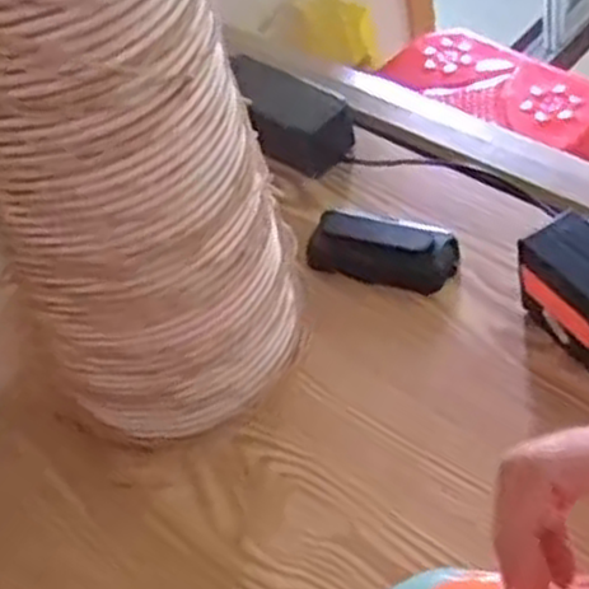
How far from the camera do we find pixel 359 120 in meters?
0.814

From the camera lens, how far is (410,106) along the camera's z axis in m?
0.834

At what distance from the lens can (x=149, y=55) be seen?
17.47 inches

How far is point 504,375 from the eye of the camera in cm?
61.1

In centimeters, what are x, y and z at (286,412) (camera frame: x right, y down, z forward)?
(-0.4, 7.6, 62.5)

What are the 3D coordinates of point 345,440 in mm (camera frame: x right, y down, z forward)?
(32, 90, 601)

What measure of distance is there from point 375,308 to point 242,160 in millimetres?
174

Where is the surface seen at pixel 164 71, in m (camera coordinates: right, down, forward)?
(-0.061, -0.105, 0.456)

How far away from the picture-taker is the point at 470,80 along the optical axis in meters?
1.106

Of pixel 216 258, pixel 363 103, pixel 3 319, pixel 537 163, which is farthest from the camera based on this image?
pixel 363 103

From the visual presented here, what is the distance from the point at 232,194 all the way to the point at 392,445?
0.185 meters

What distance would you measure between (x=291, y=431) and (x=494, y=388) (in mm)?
131

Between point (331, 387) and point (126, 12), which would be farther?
point (331, 387)

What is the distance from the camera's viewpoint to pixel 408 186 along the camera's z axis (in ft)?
2.415

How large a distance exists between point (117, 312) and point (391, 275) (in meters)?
0.214

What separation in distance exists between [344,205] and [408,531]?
0.934 feet

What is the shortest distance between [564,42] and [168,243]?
1796 millimetres

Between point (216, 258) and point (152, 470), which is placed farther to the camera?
point (152, 470)

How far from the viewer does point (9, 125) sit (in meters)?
0.442

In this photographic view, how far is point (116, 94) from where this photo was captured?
44.4 cm

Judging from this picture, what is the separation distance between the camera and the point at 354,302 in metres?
0.679

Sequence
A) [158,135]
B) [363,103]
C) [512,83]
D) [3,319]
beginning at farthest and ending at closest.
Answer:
[512,83] → [363,103] → [3,319] → [158,135]

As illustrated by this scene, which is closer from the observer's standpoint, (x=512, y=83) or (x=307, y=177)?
(x=307, y=177)
